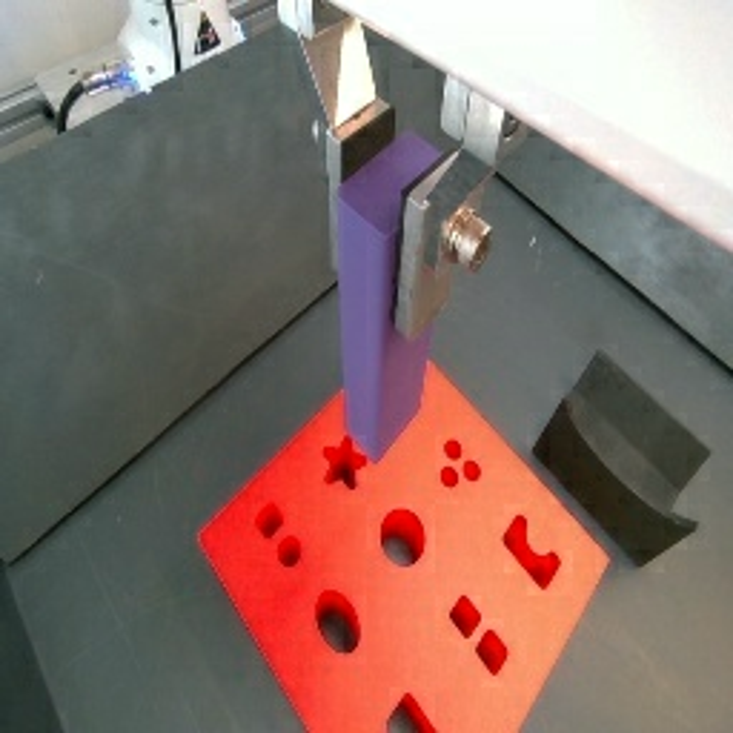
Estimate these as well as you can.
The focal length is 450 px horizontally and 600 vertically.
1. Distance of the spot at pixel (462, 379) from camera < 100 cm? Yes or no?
yes
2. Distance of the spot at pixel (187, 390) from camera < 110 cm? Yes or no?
yes
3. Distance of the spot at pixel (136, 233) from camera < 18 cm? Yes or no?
no
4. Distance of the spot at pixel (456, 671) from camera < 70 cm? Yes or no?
yes
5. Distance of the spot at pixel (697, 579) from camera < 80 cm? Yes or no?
yes
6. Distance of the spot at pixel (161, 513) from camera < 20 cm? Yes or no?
no
